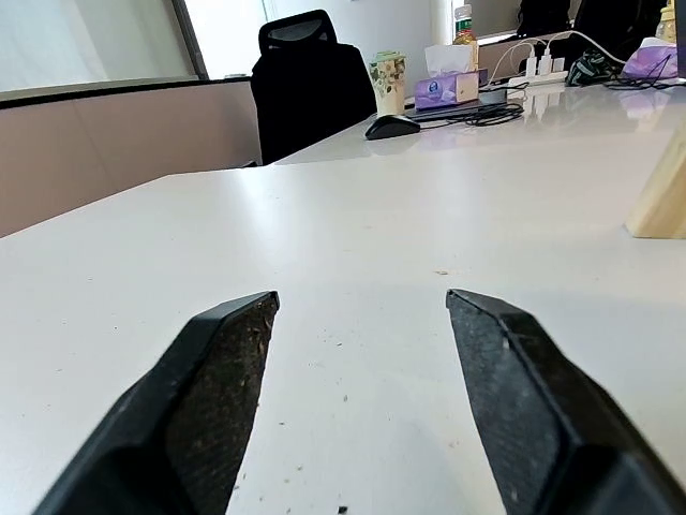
<question>Would you say the mouse at 391,127 is behind the surface at 634,76, depth-wise, from the camera's view?</question>
<answer>no</answer>
<question>The surface at 402,105 and the surface at 641,247: which one is nearer to the camera?</question>
<answer>the surface at 641,247</answer>
<question>From where this photo was taken, how far away is the surface at 221,397? Use centimetres.</question>
<answer>6.5 centimetres</answer>
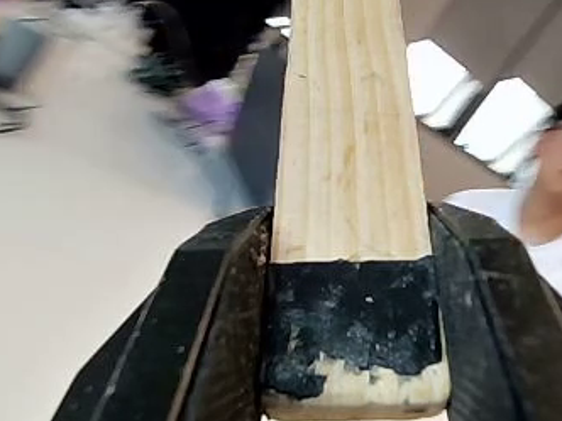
<question>Would you say the surface at 319,105 is behind the surface at 459,335, depth-wise, from the camera's view?</question>
<answer>yes</answer>
<question>The surface at 220,310 and the short wooden crossbar at 346,68: which one is nearer to the camera?</question>
<answer>the surface at 220,310</answer>
<question>From where this photo was taken, how far away is the surface at 498,259? Use centimetres.</question>
<answer>6.8 centimetres</answer>
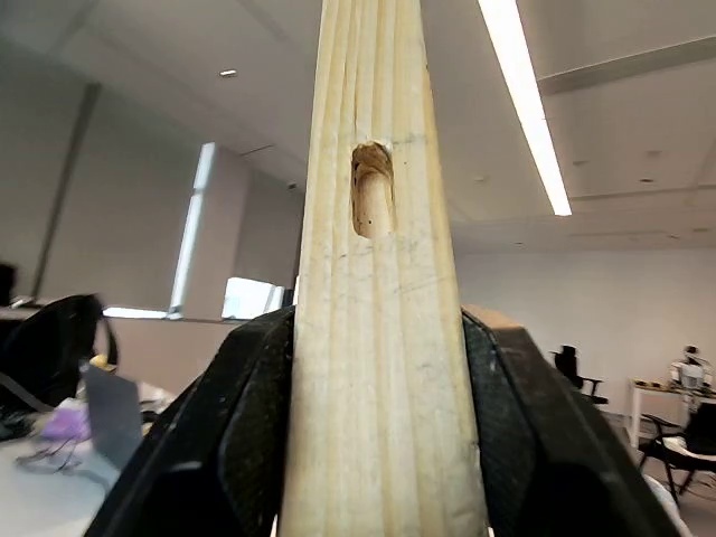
<question>From where this photo was taken, how far away is the wooden leg at 375,281? Use centimetres.</question>
<answer>8.2 centimetres</answer>
